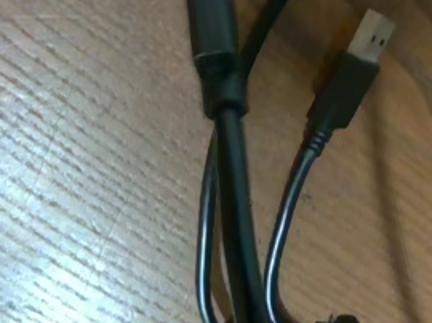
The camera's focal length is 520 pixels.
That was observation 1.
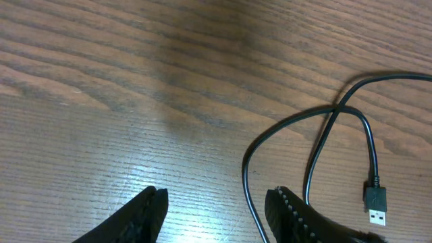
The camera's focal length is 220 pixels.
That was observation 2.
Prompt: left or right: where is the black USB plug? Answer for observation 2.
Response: Right.

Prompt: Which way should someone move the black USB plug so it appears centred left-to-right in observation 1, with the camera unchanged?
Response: Left.

